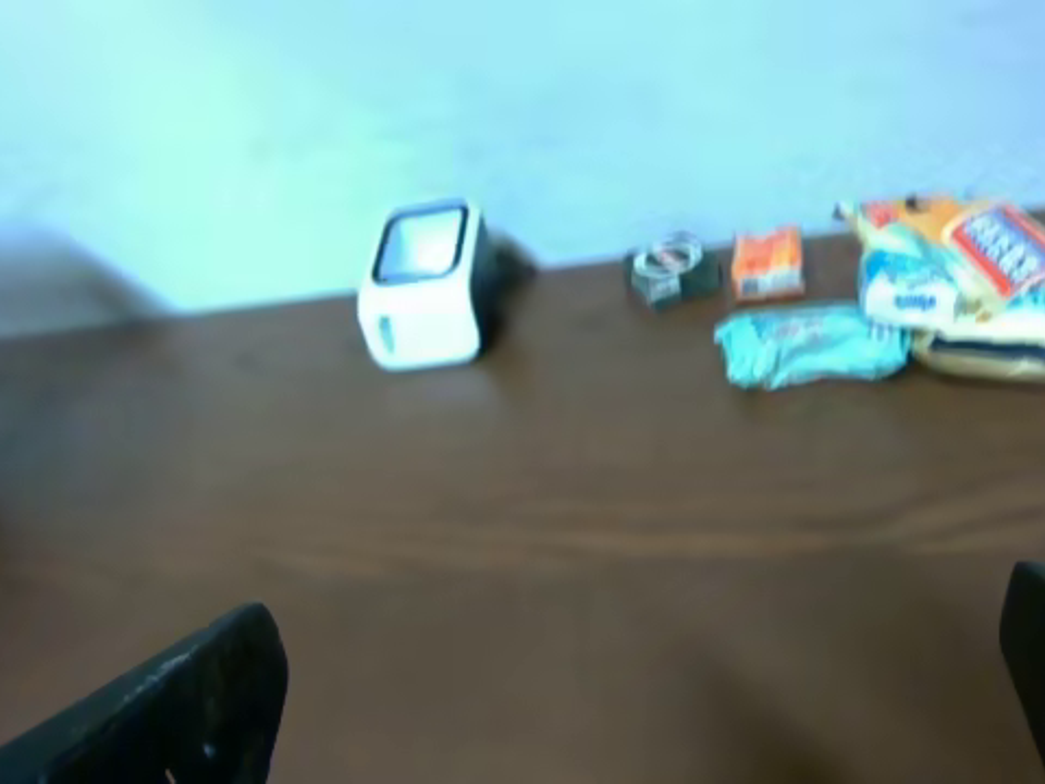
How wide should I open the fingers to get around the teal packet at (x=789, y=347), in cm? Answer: 4.6 cm
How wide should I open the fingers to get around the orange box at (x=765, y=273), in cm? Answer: 4.9 cm
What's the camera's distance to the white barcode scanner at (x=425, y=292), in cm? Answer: 50.0 cm
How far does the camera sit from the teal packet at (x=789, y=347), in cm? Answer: 41.7 cm
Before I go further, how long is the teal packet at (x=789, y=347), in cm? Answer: 10.7 cm
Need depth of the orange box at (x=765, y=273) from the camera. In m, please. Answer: 0.492 m
